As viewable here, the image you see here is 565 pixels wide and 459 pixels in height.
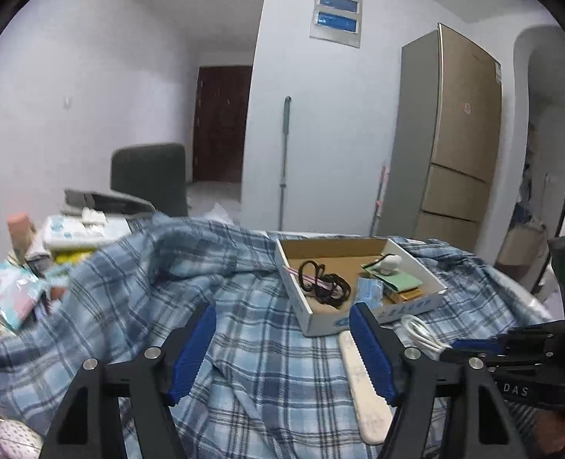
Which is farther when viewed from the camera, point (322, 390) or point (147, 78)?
point (147, 78)

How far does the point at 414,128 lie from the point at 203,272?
1328mm

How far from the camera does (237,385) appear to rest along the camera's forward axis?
6.74 inches

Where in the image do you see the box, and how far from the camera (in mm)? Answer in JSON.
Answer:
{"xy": [321, 323], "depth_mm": 247}

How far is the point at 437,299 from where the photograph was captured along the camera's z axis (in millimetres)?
298

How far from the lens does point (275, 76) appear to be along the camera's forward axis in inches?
47.54

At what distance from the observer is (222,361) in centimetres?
19.7

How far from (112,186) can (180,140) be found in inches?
111.00

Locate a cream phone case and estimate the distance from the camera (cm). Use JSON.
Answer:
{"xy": [363, 384], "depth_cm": 18.6}

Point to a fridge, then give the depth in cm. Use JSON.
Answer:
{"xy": [451, 139], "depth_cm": 88.5}

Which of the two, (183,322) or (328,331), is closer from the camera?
(183,322)

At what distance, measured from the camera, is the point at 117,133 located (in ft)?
5.343

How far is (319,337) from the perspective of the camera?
0.257m

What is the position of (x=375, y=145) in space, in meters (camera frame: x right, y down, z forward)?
(0.597, -0.555, 1.378)

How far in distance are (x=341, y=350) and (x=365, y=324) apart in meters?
0.173

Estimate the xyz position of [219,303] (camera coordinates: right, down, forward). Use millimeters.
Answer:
(-82, 96, 288)

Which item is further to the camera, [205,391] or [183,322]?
[183,322]

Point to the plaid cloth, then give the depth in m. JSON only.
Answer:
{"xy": [138, 292], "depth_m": 0.213}

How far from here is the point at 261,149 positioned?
1.377 metres

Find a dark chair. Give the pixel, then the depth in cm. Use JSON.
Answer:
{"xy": [149, 177], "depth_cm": 87.3}

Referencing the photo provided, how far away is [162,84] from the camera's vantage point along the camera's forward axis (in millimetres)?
2232

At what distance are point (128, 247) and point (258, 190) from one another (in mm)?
1228
